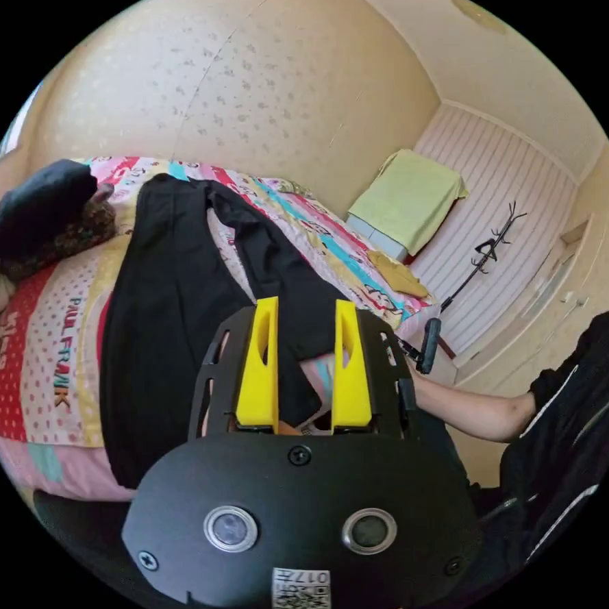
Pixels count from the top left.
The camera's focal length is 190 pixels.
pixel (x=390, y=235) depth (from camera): 1.966 metres.
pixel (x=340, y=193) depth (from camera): 2.005 metres.
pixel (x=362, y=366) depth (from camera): 0.080 metres.
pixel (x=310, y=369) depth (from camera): 0.331 metres.
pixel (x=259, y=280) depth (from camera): 0.450 metres.
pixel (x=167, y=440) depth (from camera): 0.150 metres.
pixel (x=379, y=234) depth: 2.063 metres.
